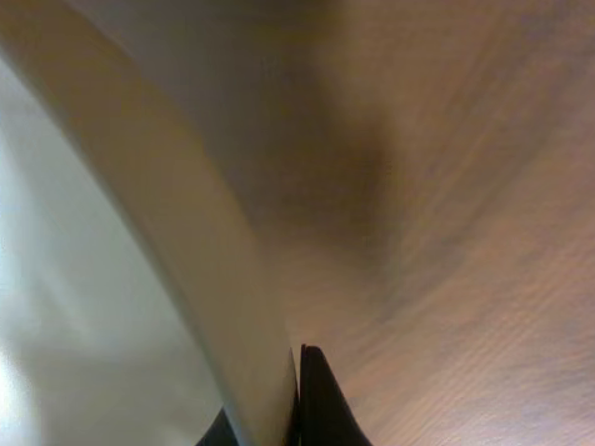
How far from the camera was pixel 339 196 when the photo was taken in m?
0.17

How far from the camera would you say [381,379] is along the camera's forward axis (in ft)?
0.64

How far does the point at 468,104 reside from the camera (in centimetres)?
12.4

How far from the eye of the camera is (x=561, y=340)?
136 millimetres

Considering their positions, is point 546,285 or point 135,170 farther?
point 546,285

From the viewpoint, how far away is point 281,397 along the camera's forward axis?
0.07 metres

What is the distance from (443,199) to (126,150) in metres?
0.11

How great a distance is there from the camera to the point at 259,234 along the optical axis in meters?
0.20

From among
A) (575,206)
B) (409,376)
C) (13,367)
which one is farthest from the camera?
(409,376)

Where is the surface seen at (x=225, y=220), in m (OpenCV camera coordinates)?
(-0.014, 0.000, 0.081)

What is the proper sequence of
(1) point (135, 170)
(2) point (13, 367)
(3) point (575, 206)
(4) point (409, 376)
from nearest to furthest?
(1) point (135, 170), (3) point (575, 206), (2) point (13, 367), (4) point (409, 376)

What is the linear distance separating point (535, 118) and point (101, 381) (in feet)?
0.52

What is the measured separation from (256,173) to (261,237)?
35 mm

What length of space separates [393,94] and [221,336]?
10.4 cm

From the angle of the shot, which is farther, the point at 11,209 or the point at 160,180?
the point at 11,209

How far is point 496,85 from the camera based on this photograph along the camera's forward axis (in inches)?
4.62

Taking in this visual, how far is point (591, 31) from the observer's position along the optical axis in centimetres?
10.1

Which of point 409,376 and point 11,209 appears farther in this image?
point 409,376

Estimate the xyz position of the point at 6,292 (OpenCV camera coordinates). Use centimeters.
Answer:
(-9.8, 2.4, 13.1)

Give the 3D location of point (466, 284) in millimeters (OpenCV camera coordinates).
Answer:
(60, 22, 148)

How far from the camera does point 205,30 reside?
0.562 feet

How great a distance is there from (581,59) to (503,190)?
0.131 feet

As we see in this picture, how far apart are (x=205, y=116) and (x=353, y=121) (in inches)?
3.13
